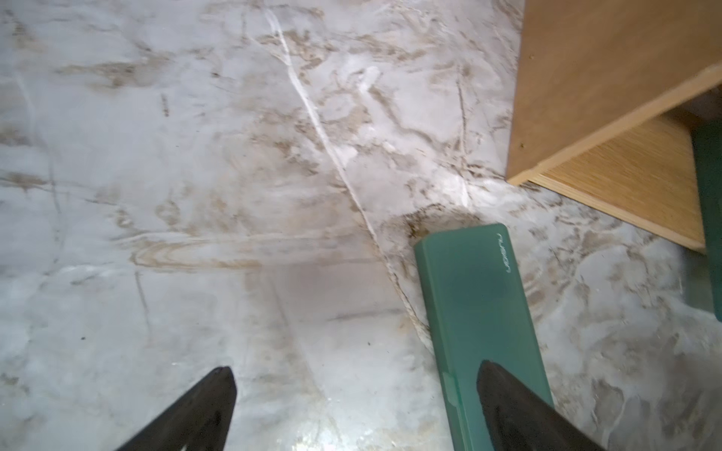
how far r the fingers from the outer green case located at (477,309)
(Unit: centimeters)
11.4 centimetres

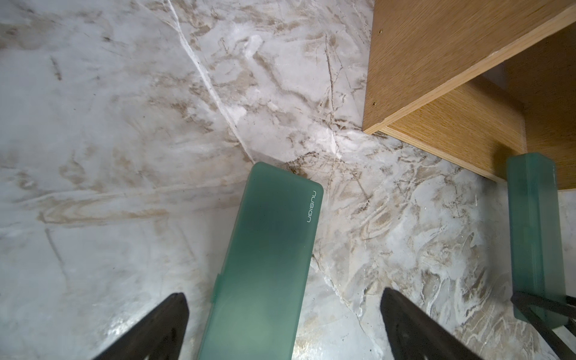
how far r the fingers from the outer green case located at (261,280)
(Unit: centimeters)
6.3 centimetres

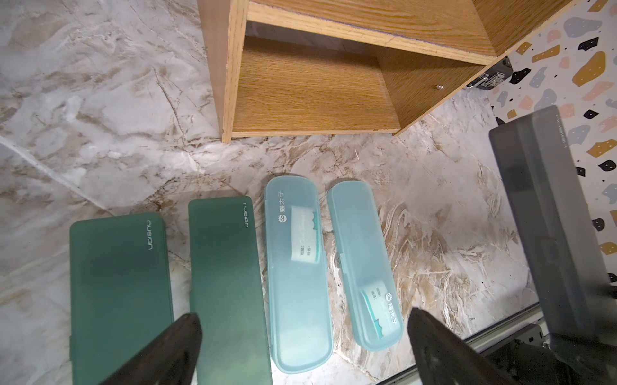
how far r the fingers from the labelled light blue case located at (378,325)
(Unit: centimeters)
23.7 centimetres

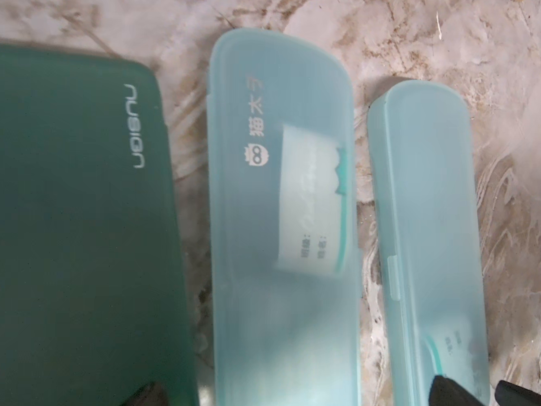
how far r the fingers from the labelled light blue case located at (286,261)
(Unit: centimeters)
5.2 centimetres

